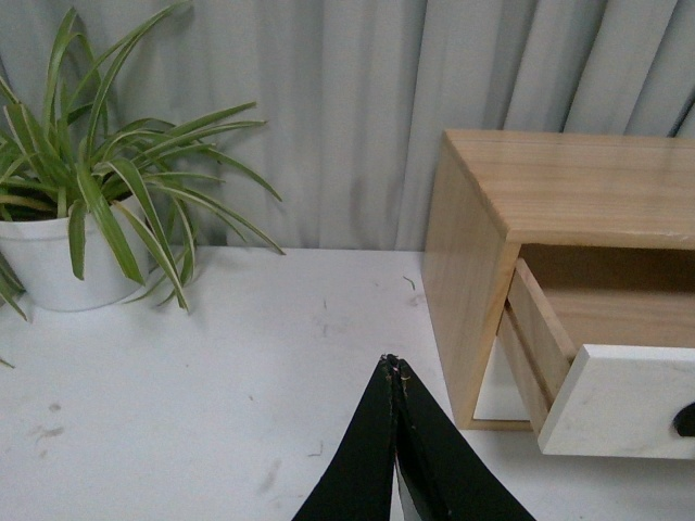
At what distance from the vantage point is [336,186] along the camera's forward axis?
61.1 cm

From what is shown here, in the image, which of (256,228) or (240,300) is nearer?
(240,300)

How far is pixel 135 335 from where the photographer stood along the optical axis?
0.493m

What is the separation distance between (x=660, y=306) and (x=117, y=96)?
0.633m

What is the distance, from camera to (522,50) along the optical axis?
510mm

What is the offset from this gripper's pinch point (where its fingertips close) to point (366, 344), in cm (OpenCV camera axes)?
(1.3, 6.8, 40.0)

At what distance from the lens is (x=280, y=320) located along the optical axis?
0.530 metres

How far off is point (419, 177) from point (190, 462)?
431mm

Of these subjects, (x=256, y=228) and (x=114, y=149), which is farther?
(x=256, y=228)

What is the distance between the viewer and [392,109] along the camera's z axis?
547 mm

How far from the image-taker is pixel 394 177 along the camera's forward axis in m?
0.600

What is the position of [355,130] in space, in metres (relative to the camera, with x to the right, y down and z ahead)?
(0.011, -0.177, 0.563)

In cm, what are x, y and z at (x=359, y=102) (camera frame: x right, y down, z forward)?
(1.6, -20.6, 54.2)

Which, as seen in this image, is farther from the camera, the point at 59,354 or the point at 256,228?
the point at 256,228

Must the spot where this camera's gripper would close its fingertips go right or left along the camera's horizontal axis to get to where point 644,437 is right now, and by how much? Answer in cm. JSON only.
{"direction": "right", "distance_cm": 15.1}

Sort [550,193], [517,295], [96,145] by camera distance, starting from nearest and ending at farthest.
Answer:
[517,295] < [550,193] < [96,145]

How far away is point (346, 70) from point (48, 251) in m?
0.393

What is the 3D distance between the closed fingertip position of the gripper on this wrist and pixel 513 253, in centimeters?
22.6

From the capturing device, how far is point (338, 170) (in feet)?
1.958

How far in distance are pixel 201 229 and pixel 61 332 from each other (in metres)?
0.236

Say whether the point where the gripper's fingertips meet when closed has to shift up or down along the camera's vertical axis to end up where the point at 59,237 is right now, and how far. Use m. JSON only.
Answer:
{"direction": "up", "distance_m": 0.053}

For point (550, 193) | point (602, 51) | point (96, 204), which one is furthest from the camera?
point (602, 51)

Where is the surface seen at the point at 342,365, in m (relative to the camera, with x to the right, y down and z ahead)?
(-0.005, 0.107, 0.471)

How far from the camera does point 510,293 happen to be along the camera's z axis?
1.021 feet

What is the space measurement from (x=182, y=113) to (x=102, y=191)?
0.151m

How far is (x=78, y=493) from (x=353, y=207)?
1.483ft

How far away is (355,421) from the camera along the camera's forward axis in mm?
76
